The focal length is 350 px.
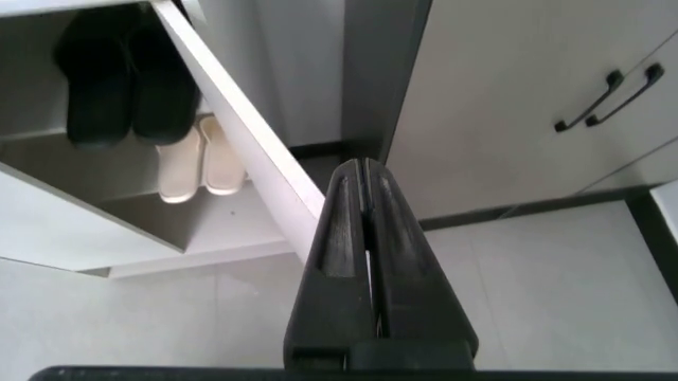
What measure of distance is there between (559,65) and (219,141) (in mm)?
556

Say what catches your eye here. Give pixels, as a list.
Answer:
- open white cabinet door [238,127]

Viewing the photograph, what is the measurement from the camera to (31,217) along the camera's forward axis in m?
0.51

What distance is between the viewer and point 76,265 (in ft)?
2.54

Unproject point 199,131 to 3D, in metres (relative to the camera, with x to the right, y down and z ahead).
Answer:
(-0.268, -0.114, 0.674)

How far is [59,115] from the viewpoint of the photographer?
454mm

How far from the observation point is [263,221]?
0.88 meters

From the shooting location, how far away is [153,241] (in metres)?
0.71

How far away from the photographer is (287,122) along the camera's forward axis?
34.88 inches

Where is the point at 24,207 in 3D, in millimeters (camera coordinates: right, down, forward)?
(-438, 26, 481)

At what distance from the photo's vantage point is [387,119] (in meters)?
0.42

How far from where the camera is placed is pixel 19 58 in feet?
1.42

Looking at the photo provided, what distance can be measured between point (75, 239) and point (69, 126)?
0.31m
